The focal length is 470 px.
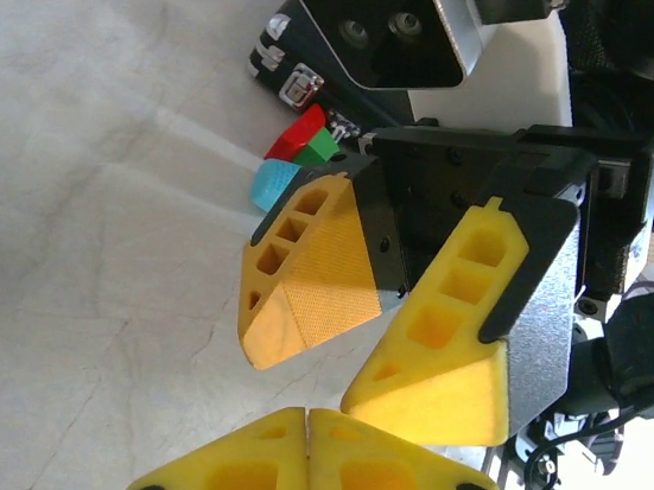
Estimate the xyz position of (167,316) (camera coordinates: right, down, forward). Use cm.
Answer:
(-10.2, 4.5, 29.1)

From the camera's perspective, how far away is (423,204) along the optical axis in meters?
0.163

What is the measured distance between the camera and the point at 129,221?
30.6cm

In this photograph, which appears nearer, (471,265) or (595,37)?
(471,265)

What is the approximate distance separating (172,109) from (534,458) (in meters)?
0.418

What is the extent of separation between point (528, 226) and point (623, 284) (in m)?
0.048

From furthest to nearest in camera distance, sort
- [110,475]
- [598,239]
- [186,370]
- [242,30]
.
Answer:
[242,30] → [186,370] → [110,475] → [598,239]

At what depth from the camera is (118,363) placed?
0.262 metres

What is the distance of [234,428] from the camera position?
0.282 m

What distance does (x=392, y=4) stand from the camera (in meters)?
0.113

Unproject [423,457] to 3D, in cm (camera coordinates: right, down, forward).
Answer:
(1.5, 3.2, 7.0)

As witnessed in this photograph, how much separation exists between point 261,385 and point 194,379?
46 mm

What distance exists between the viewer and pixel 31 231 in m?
0.269

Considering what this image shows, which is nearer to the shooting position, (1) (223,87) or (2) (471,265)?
(2) (471,265)

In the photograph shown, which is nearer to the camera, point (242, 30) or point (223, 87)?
point (223, 87)

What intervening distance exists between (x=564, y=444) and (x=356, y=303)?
1.222 ft

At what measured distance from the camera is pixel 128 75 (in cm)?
36.0

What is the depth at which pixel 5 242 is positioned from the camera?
258mm

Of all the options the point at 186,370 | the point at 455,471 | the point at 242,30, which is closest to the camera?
the point at 455,471

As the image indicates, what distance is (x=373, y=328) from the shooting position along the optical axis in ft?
1.245

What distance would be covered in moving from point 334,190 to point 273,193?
0.198m

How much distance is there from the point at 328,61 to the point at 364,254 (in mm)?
288

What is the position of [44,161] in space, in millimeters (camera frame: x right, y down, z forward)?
(-183, -54, 292)
